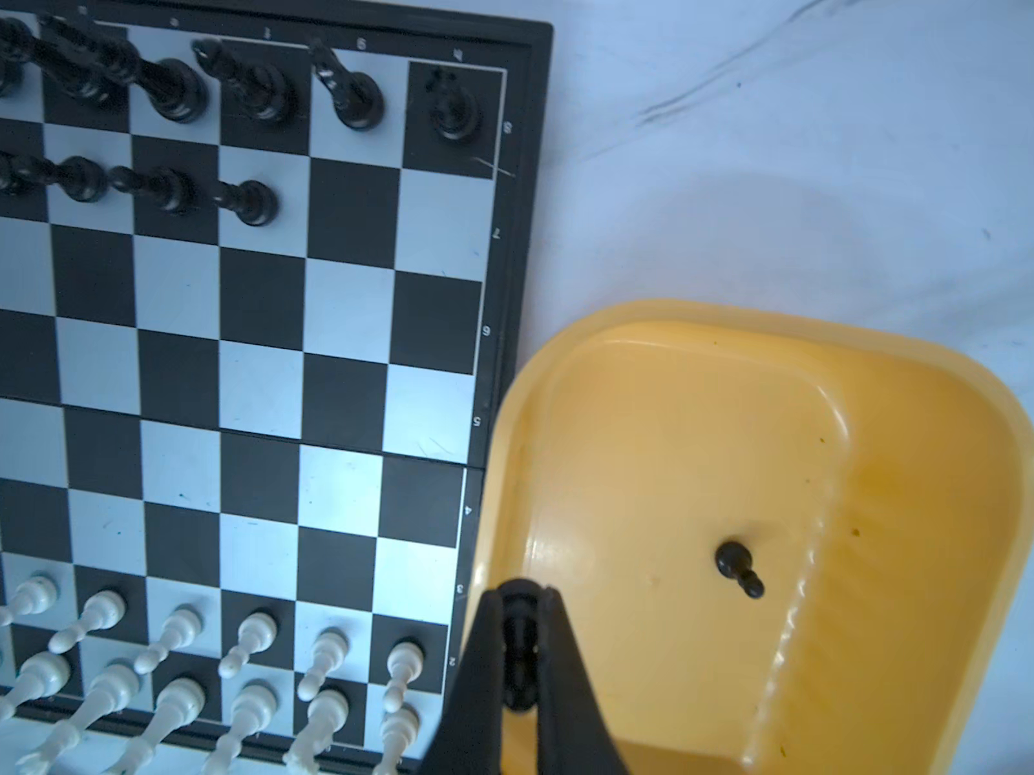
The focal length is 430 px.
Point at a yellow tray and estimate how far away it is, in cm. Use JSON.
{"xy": [693, 426], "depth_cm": 19.1}
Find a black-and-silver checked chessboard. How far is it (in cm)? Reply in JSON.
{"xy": [206, 399], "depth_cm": 18.4}
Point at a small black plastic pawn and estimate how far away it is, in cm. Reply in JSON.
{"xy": [163, 186], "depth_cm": 16.1}
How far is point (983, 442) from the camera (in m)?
0.132
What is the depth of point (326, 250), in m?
0.172
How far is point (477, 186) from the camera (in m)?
0.165
